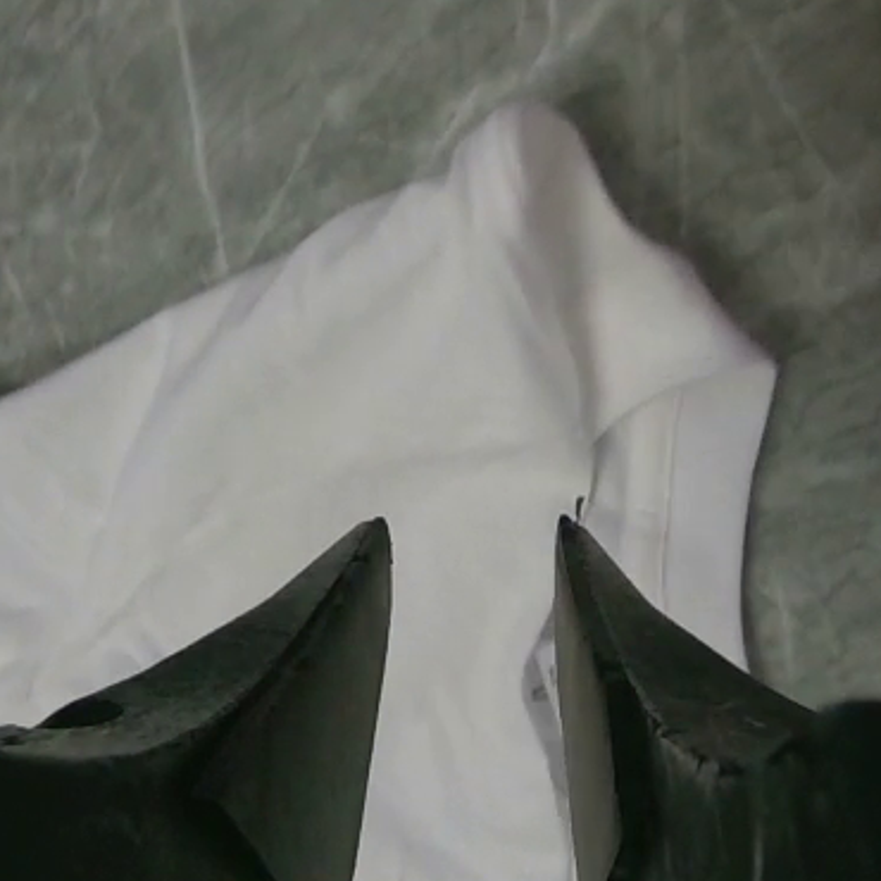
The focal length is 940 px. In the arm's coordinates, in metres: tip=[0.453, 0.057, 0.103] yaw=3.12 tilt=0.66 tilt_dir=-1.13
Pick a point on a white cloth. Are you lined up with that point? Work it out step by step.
White cloth: at (475, 353)
Where the gripper would land, going straight down: (595, 413)
Error right in the picture ≈ -0.022 m
Error up in the picture ≈ 0.017 m
Picture right, in the arm's axes = (cos(yaw), sin(yaw)) = (cos(3.12), sin(3.12)) = (-1.000, 0.022)
Picture up, in the arm's axes = (-sin(yaw), cos(yaw)) = (-0.022, -1.000)
Move = error right × picture right + error up × picture up = -0.022 × (-1.000, 0.022) + 0.017 × (-0.022, -1.000) = (0.022, -0.017) m
Target = tip + move = (0.453, 0.057) + (0.022, -0.017) = (0.475, 0.040) m
Length of the move = √(0.022² + (-0.017)²) = 0.028 m
Lined up (within 0.02 m)? 0.028 ≥ 0.02, so no
